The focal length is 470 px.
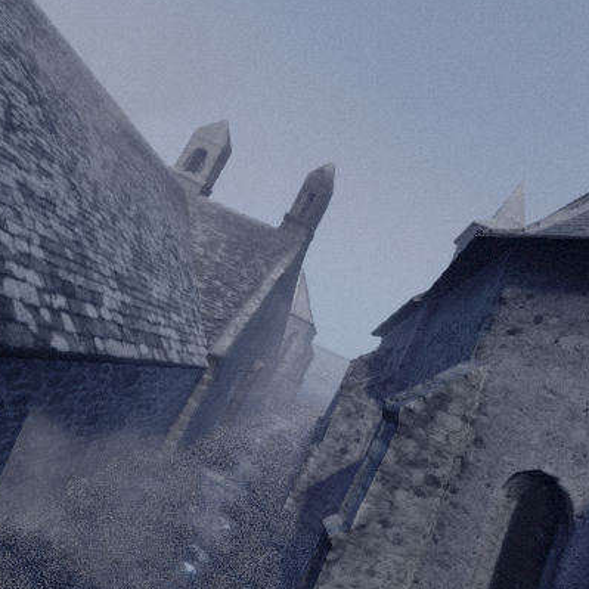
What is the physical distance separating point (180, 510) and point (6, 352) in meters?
6.03

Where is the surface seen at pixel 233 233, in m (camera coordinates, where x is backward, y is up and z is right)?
(-20.92, 2.69, -2.50)

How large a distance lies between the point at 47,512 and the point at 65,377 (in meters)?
2.31

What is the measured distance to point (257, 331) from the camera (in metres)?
19.3

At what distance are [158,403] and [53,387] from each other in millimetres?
5045

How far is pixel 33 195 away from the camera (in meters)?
7.91

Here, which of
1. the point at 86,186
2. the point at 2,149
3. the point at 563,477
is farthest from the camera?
the point at 86,186

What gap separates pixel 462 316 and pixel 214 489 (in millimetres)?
8396

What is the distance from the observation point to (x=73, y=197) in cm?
943

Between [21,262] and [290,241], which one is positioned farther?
[290,241]

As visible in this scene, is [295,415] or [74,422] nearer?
[74,422]

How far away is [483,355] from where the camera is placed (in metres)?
7.38

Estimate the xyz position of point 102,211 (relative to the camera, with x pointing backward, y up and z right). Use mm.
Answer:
(-10711, 1820, -4042)

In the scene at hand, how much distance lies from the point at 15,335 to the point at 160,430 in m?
8.17

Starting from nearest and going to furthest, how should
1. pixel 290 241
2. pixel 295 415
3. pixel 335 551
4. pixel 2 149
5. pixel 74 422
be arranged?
pixel 335 551, pixel 2 149, pixel 74 422, pixel 290 241, pixel 295 415

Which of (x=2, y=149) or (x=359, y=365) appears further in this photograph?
(x=359, y=365)

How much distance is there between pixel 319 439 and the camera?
17465 millimetres

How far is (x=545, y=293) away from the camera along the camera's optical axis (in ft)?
22.8

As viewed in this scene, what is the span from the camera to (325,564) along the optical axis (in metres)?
6.51

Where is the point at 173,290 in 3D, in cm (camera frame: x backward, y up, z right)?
(-1401, 17, -333)

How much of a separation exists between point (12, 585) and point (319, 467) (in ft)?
26.7

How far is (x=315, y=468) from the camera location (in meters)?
13.2

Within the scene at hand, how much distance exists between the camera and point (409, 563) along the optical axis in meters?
6.73
